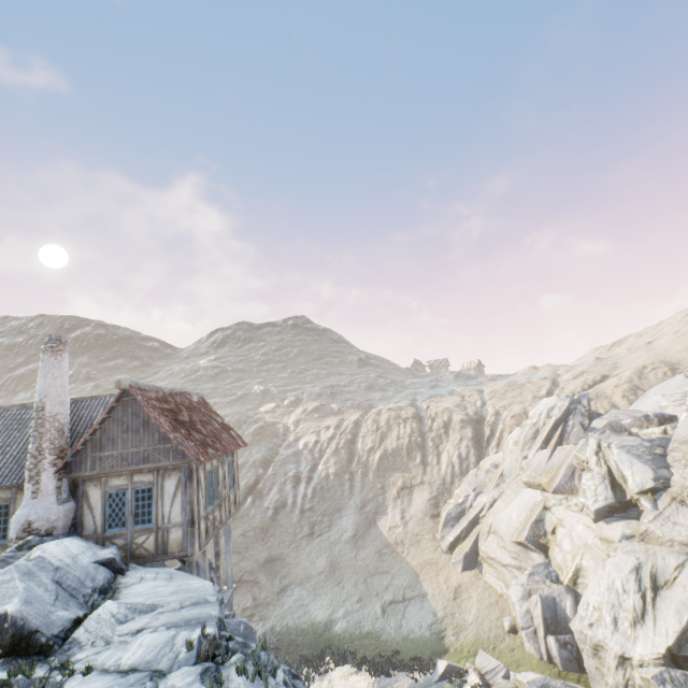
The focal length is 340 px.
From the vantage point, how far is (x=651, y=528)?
692 inches

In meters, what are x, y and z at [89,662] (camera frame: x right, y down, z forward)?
(-4.66, 5.84, 6.30)

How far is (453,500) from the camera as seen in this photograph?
32.3 meters

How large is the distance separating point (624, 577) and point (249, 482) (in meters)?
34.2

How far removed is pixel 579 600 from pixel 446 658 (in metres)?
7.77

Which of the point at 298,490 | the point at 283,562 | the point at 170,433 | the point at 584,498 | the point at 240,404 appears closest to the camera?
the point at 170,433

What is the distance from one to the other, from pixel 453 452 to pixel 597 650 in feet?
79.4

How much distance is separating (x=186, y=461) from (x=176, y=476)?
2.21 ft

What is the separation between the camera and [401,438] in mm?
45250

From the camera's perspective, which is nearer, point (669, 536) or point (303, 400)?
point (669, 536)

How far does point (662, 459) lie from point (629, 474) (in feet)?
6.77

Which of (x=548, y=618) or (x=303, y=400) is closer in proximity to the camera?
(x=548, y=618)

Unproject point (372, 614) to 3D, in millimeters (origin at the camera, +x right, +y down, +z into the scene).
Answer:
(1889, 17929, 22812)

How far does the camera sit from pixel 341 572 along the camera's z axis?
90.0 ft

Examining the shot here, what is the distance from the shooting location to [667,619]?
14.0 m

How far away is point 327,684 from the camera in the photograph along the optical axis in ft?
59.7

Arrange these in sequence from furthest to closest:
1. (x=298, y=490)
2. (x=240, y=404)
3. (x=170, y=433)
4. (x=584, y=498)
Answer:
(x=240, y=404)
(x=298, y=490)
(x=584, y=498)
(x=170, y=433)

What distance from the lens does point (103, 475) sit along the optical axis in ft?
39.0

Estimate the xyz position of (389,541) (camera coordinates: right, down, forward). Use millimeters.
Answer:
(3999, 17266, 30109)

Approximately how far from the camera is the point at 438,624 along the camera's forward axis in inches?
826

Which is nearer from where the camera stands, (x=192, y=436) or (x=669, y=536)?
(x=192, y=436)

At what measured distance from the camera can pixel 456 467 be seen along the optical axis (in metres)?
37.2

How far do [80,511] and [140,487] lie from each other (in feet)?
6.54
